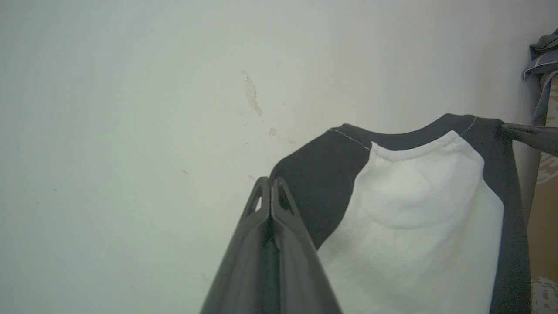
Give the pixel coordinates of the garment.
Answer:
[418,204]

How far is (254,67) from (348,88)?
0.581 feet

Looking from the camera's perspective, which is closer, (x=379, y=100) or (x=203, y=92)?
(x=203, y=92)

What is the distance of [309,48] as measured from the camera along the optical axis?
1.211ft

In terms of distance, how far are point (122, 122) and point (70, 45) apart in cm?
11.3

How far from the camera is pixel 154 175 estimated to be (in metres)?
0.335

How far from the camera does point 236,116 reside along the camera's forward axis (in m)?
0.352

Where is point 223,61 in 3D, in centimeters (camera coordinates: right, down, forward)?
(-8.4, -14.2, 33.5)

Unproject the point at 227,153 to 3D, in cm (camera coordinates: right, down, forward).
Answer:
(-8.2, 0.2, 36.0)

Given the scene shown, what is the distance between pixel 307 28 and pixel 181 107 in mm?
246

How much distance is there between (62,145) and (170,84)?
0.169m

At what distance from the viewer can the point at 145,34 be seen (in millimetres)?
298

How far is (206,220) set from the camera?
367 mm

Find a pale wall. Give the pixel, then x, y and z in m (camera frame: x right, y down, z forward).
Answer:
(130,130), at (-0.216, -0.032, 0.315)

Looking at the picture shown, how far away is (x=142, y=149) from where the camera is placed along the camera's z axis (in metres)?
0.324

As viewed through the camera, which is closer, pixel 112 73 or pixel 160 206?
pixel 112 73

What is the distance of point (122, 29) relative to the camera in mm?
286

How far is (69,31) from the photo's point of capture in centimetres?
26.0
